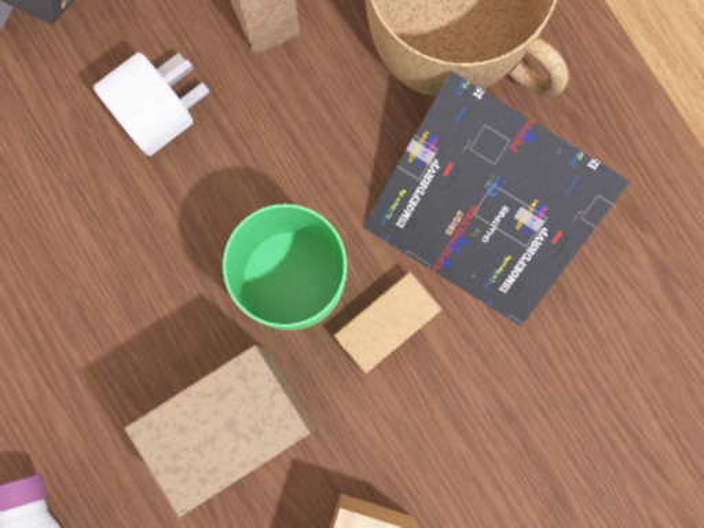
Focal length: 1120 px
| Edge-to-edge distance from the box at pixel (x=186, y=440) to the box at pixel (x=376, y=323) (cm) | 3.5 |
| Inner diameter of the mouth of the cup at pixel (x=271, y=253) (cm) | 5.9 |
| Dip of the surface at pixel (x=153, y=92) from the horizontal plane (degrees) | 0 |
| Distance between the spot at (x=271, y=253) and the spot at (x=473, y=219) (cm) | 11.6 |
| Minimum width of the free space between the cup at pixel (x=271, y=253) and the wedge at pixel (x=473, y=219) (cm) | 2.2 |
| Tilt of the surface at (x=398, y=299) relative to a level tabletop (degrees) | 0 |
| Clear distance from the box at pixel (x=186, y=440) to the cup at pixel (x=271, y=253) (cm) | 1.1 |
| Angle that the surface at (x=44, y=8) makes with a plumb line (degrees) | 29 |
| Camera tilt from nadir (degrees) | 6 |
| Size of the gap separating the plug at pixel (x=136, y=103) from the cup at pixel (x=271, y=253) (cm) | 7.3 |
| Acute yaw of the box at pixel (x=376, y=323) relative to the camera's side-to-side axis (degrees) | 40 |
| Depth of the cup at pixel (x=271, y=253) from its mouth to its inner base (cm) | 7.7 |
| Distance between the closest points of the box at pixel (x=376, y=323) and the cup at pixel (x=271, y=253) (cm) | 1.0 |
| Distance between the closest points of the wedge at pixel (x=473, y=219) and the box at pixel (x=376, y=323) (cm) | 0.9 |
